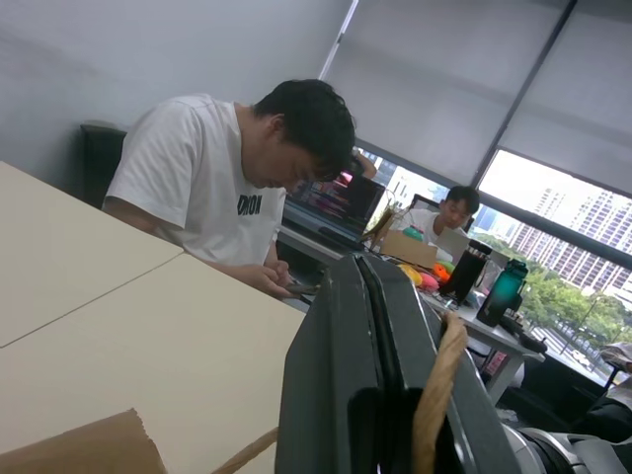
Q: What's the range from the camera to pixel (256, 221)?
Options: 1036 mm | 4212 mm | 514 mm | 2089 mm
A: 1036 mm
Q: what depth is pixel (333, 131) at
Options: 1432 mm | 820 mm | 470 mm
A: 820 mm
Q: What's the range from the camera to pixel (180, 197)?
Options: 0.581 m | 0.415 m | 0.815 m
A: 0.815 m
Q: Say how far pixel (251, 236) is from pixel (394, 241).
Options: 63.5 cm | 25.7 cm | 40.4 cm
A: 63.5 cm
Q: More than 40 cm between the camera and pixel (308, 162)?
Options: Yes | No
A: Yes
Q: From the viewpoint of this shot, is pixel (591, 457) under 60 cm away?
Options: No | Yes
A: Yes
